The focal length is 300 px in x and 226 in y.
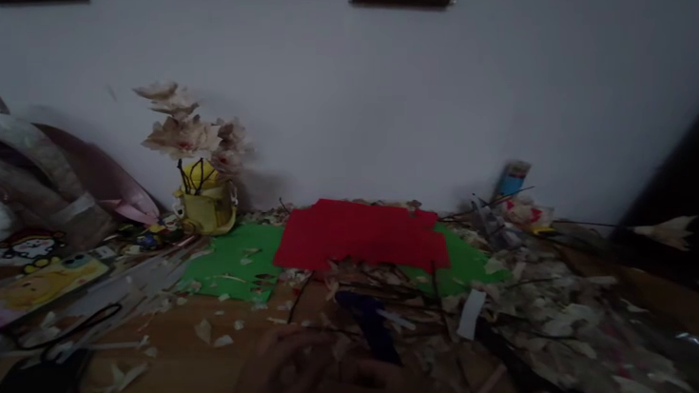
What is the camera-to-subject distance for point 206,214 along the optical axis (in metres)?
0.548

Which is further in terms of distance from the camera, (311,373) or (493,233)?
(493,233)

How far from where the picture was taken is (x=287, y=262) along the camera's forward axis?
508 mm

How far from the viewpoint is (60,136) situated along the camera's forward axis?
0.528 m

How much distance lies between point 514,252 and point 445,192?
0.205 m

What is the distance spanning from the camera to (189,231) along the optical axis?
0.527 m

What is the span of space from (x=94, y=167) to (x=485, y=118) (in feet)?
2.732

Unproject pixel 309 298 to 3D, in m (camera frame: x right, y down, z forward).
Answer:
(-0.062, 0.200, 0.448)

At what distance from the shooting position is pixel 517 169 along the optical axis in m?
0.663

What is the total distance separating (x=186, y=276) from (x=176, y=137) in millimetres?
299

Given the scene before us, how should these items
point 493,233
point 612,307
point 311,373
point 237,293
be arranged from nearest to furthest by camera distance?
1. point 311,373
2. point 237,293
3. point 612,307
4. point 493,233

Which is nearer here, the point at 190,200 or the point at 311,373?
the point at 311,373

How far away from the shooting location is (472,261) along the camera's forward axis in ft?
1.826

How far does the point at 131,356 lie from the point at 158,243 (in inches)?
9.68

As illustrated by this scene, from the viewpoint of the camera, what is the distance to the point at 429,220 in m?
0.628

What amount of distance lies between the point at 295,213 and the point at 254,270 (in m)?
0.167

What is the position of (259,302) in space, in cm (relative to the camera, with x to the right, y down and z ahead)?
(-13.3, 20.3, 43.1)

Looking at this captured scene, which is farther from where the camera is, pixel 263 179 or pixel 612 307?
pixel 263 179

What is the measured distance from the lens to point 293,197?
680mm

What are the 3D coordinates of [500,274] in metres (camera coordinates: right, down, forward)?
(0.242, 0.168, 0.535)

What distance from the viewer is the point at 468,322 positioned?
1.378ft

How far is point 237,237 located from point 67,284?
10.33 inches

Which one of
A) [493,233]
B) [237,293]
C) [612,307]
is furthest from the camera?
[493,233]
